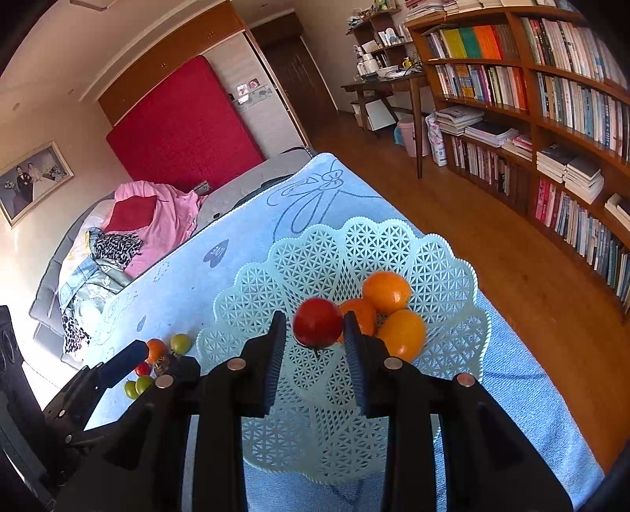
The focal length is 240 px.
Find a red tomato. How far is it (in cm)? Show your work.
Position in the image: (318, 322)
Edges: (310, 348), (325, 299)
Size in the image = √((325 − 310)² + (348 − 299)²) = 51 px
Real size ≈ 2.6 cm
Distance = focal length × real size / size in the image = 240 × 2.6 / 51 = 12.2 cm
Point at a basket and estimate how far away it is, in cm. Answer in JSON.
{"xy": [314, 433], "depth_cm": 13.4}
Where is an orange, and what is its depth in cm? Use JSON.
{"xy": [388, 290], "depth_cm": 17.9}
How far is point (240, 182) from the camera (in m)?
1.98
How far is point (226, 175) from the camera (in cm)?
282.6
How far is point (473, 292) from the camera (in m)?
0.13
